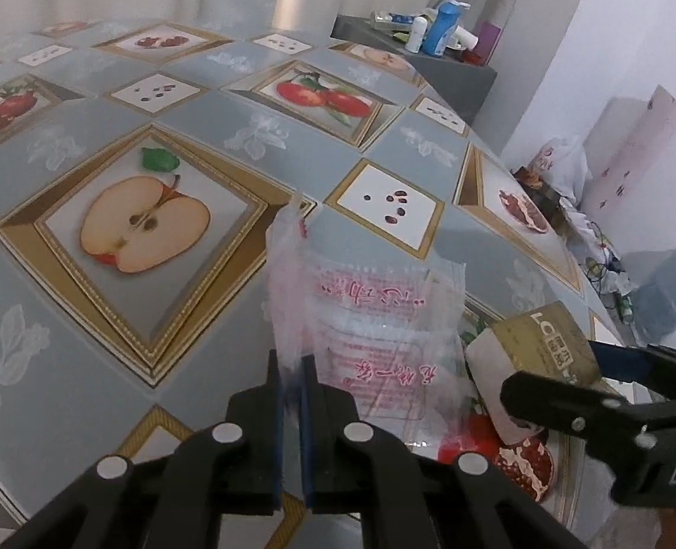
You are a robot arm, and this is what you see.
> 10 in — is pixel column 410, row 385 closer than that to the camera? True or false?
true
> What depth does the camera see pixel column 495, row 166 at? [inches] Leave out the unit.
12.8
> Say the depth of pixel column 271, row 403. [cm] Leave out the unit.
9.0
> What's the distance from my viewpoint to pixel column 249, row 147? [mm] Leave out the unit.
225
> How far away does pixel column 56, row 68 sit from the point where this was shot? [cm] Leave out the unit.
24.1
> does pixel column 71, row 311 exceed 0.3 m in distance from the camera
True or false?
false
